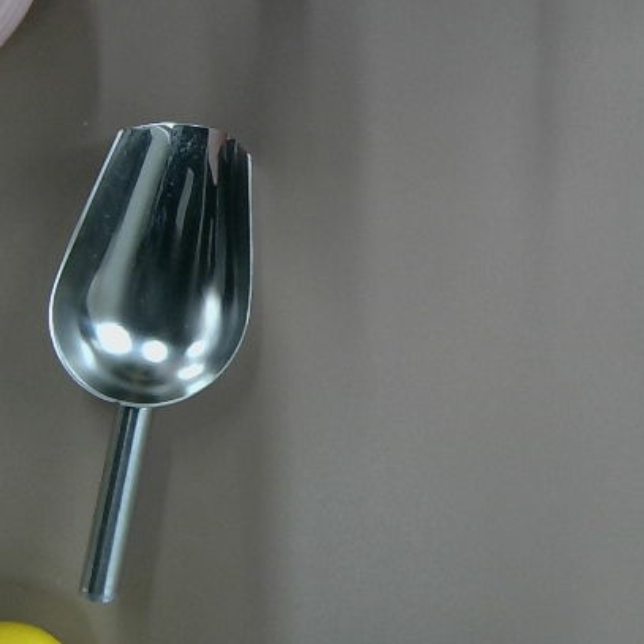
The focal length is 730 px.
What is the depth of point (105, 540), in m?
0.356
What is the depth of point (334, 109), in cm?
39.7
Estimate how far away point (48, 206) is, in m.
0.398
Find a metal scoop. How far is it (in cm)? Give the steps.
Position in the image: (149, 304)
Endpoints: (49, 324), (207, 385)
Apparent span = √((207 - 49)² + (385 - 324)²) = 169 px
Actual span ≈ 8.2 cm
Depth = focal length · actual span / apparent span = 730 · 8.2 / 169 = 35.4 cm
